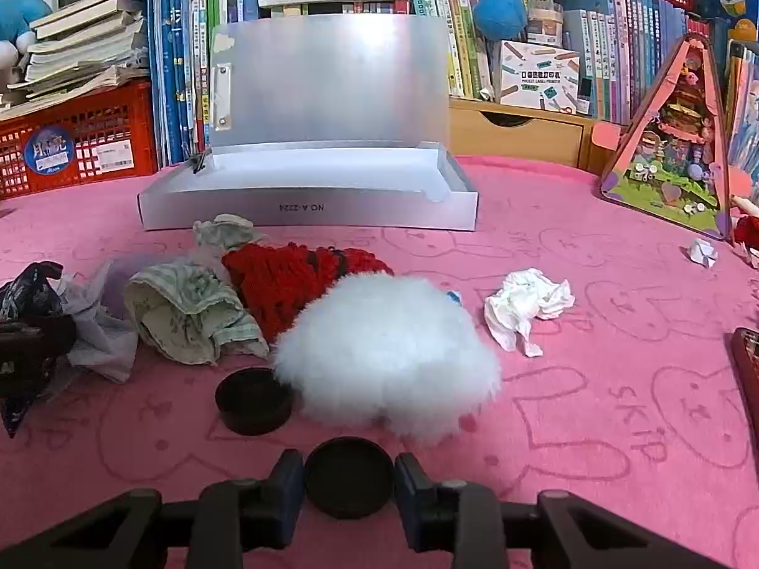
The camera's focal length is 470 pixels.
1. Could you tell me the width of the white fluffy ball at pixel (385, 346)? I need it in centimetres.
Around 7.8 centimetres
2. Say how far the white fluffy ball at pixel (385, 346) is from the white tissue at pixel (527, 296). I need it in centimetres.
Around 11.2 centimetres
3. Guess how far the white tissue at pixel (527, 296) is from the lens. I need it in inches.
Around 9.8 inches
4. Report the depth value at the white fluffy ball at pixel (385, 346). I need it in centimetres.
Around 18.4 centimetres
